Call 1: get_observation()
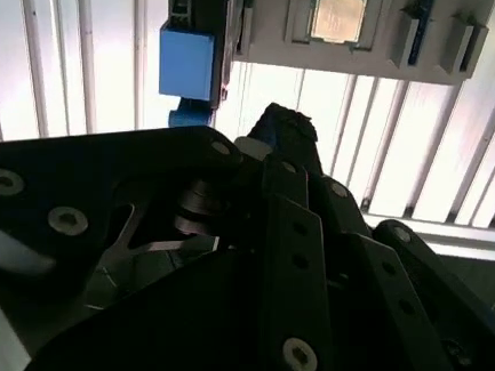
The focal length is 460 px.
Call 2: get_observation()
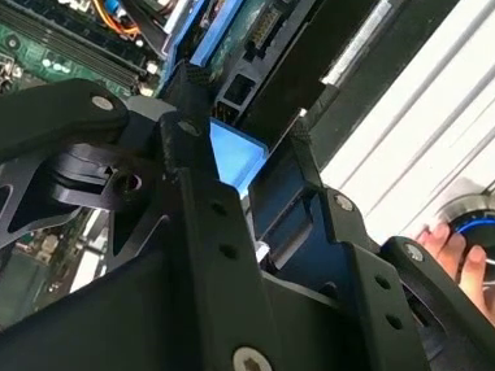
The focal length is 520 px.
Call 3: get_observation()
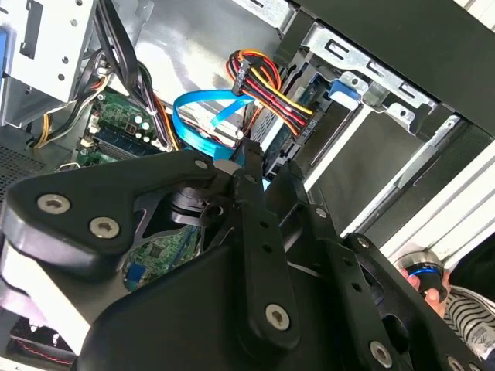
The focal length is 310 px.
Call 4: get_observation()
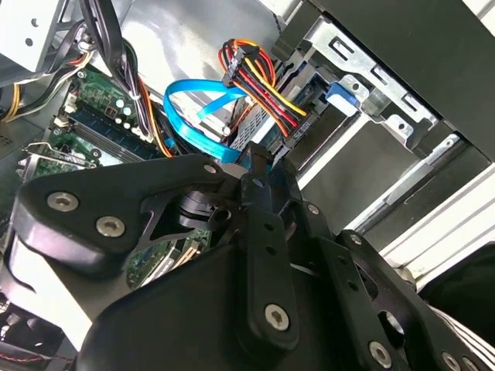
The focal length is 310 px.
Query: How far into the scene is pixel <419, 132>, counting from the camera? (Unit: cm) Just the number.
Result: 16.4
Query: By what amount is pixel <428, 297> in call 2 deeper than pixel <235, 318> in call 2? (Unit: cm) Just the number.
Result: 4.3
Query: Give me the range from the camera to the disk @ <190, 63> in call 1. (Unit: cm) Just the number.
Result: 17.2
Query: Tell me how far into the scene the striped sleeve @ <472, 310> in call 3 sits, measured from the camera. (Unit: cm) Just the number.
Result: 64.3
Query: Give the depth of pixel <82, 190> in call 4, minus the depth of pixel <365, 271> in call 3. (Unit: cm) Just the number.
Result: -3.2
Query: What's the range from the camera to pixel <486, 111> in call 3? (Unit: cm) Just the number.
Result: 16.1
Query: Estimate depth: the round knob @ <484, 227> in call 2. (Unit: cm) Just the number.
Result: 47.5
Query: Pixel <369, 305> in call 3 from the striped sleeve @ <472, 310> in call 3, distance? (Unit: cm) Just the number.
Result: 75.9
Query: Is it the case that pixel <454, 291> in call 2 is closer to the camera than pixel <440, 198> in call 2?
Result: Yep.
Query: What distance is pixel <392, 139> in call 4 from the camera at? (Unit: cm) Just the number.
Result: 22.5
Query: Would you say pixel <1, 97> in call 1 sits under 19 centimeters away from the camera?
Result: Nope.
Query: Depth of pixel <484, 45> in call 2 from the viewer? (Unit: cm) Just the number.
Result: 41.6
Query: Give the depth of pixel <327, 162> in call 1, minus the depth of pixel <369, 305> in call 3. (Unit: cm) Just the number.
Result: 30.2
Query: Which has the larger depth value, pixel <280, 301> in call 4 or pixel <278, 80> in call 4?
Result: pixel <278, 80> in call 4
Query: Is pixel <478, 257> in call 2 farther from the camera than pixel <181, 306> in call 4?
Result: Yep.
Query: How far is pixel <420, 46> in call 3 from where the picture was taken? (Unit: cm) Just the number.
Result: 14.5
